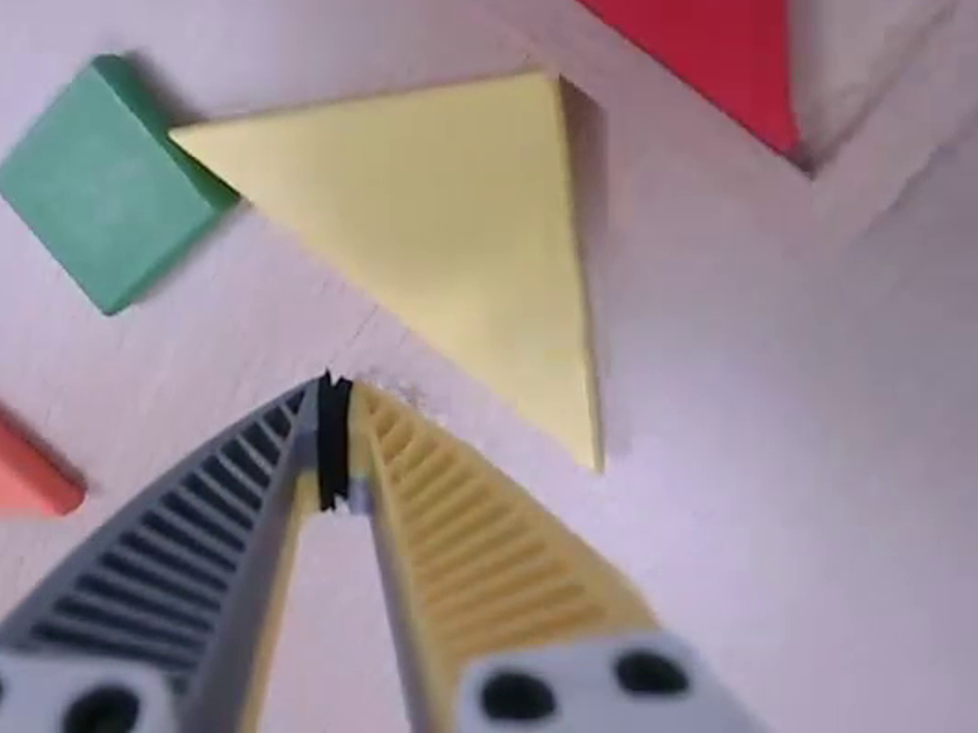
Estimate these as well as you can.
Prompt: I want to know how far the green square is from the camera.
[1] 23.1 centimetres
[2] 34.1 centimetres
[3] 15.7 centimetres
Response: [3]

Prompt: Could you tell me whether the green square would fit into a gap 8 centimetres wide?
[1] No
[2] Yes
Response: [2]

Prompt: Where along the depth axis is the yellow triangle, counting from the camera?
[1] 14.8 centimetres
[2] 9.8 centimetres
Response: [1]

